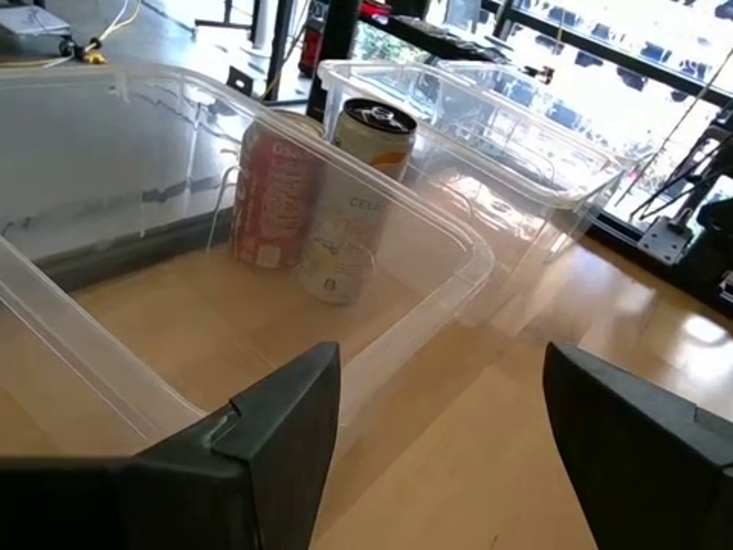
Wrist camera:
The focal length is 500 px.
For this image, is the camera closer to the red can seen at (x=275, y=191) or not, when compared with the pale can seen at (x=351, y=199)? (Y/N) N.
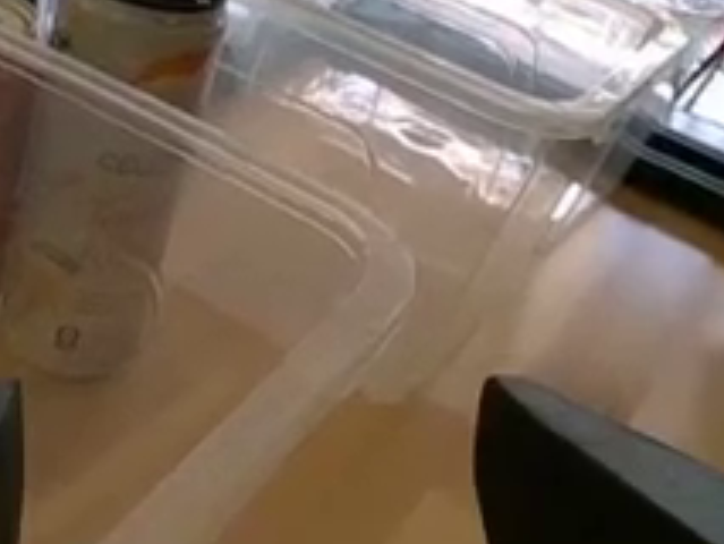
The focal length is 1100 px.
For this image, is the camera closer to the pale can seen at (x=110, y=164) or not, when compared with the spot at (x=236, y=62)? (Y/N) Y.
